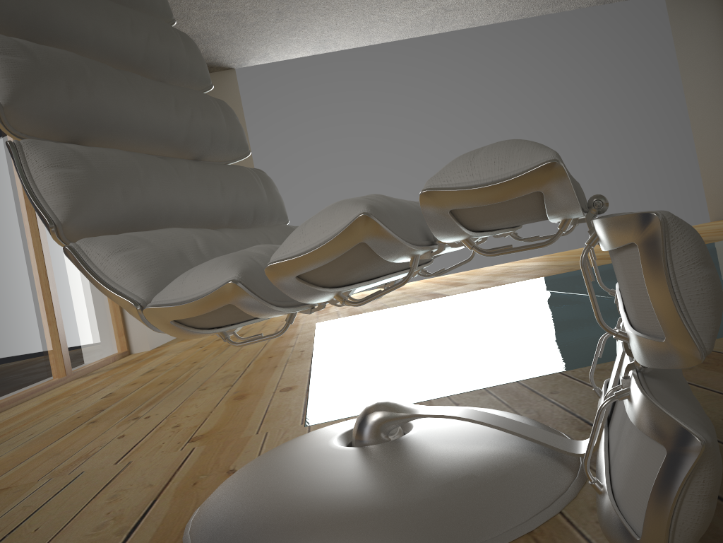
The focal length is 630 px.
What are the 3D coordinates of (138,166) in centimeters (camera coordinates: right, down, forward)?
(-29, -11, 82)

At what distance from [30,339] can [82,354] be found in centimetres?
57

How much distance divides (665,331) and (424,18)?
5931 mm

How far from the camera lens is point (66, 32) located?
91 cm

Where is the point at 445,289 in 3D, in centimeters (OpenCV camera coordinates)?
(59, 26, 435)

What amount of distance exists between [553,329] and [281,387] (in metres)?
0.81

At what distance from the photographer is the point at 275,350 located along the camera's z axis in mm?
2710

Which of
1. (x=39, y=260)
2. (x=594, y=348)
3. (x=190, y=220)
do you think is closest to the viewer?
(x=190, y=220)

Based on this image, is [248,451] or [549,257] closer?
[248,451]

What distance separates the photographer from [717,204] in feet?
21.6

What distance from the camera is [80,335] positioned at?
11.2ft

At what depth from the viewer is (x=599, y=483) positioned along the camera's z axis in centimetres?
60

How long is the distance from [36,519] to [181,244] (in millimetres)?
587

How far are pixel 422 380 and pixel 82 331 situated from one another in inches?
102

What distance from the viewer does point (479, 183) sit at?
1.73 ft

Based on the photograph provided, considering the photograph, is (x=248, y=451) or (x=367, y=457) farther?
(x=248, y=451)

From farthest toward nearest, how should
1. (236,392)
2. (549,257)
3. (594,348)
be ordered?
1. (549,257)
2. (236,392)
3. (594,348)

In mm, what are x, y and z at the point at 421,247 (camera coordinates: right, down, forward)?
(61, -6, 635)

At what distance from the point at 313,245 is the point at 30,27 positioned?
0.58 metres

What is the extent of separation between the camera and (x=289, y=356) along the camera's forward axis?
7.88 feet

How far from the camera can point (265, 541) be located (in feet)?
2.23

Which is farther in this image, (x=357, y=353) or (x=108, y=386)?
(x=108, y=386)

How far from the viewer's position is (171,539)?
2.66 feet
